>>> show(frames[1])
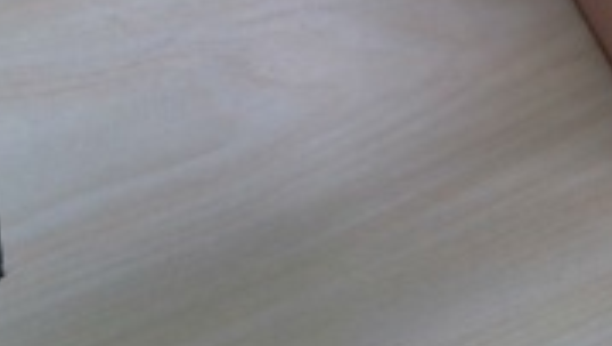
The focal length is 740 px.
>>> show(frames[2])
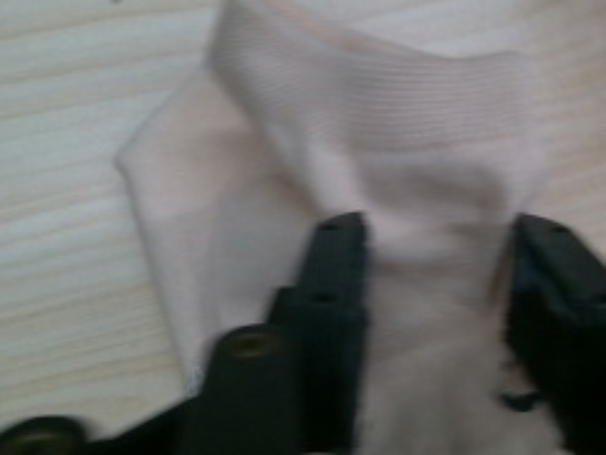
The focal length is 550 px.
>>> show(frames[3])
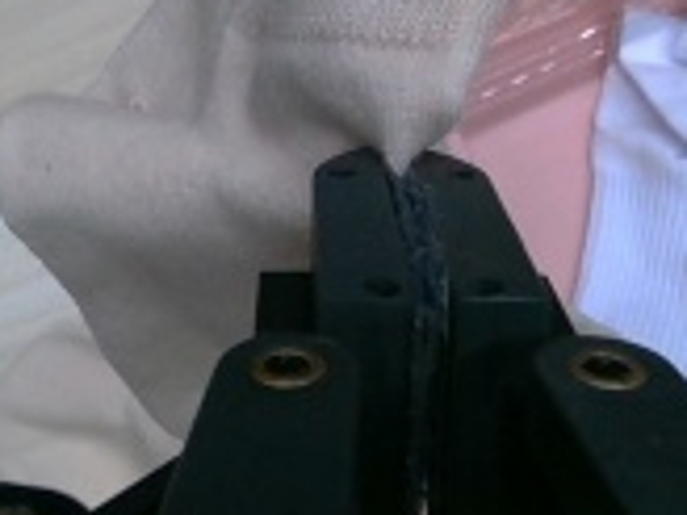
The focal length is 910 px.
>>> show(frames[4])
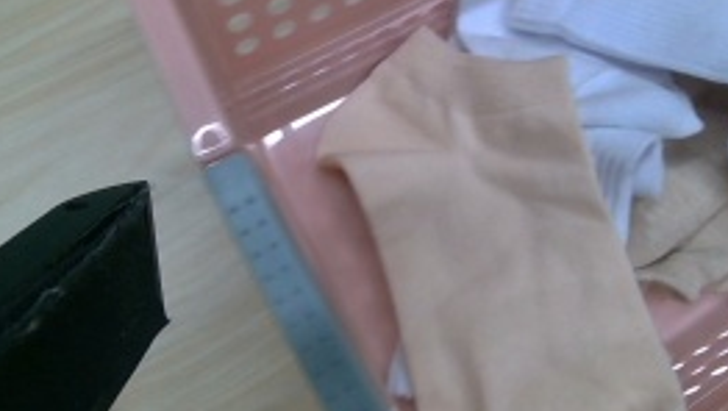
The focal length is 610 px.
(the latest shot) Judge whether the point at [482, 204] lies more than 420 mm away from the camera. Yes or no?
no
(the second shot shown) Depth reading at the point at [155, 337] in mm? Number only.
160
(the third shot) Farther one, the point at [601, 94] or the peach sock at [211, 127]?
point at [601, 94]
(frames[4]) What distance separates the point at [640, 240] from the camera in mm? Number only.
202
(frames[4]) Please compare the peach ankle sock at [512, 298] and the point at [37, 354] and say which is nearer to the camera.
point at [37, 354]
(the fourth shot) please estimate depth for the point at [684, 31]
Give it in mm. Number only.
206
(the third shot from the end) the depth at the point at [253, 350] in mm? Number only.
72
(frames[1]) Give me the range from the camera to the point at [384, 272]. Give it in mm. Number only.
189
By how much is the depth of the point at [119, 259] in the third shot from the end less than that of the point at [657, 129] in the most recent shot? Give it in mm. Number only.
32
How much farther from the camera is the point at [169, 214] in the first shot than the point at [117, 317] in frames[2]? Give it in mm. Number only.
26
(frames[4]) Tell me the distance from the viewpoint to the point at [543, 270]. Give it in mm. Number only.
201
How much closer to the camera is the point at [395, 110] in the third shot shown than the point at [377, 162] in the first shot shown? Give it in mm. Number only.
77
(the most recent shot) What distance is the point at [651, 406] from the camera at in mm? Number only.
180
